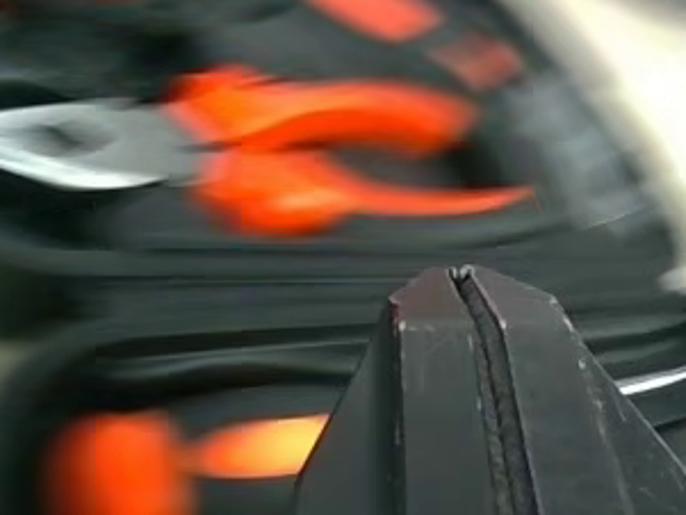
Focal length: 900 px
Query: How far off is point (92, 149) from whoever took this picture?
A. 16.4 cm
B. 8.8 cm
Result: A
Query: Which sits further from the lens, point (491, 436) or point (245, 427)?
A. point (491, 436)
B. point (245, 427)
Result: B
Query: Compute the depth of point (600, 121) in camera coordinates.
A. 30.2 cm
B. 14.4 cm
Result: A
Query: For my depth test, please say which of point (99, 80) and point (74, 194) is the farther object.
A. point (74, 194)
B. point (99, 80)
Result: B
Query: How far into the scene is point (55, 146), counting from the camera?
A. 23.0 cm
B. 11.2 cm
C. 16.0 cm
Result: C
